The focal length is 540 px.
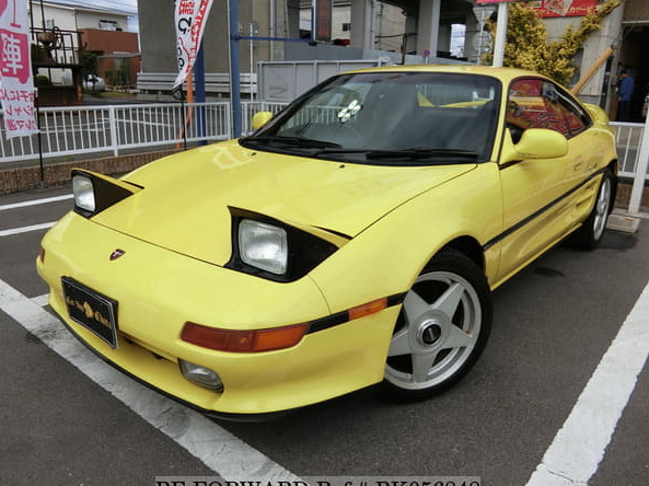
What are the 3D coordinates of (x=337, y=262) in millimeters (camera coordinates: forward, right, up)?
(1863, 45, -67)

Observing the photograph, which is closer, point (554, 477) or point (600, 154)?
point (554, 477)

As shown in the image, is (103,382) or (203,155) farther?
(203,155)

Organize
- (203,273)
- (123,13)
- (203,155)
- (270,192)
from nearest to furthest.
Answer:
(203,273) → (270,192) → (203,155) → (123,13)

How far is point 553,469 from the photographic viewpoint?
2.04m

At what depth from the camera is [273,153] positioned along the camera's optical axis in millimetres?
2973

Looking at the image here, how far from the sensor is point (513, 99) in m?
3.13

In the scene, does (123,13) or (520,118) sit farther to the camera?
(123,13)

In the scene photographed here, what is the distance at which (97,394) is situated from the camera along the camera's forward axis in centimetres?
243

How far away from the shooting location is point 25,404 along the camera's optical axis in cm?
236

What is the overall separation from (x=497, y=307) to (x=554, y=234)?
1.96 feet

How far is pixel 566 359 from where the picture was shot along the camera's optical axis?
9.40 feet

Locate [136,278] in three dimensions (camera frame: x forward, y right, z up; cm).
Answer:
(198, -70, -13)

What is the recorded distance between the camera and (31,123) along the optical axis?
6.19 metres

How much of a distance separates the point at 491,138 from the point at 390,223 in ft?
3.50

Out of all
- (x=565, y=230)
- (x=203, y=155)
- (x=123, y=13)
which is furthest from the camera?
(x=123, y=13)

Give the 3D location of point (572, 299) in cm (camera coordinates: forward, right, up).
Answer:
(365, 168, -38)

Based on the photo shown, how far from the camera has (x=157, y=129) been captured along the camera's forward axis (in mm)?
8490

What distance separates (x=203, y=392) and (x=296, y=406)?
1.12ft

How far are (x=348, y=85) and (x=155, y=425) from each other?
2.32 m

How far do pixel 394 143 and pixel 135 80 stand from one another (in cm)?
3500

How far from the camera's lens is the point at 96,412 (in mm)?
2309

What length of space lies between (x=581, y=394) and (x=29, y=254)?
400 cm
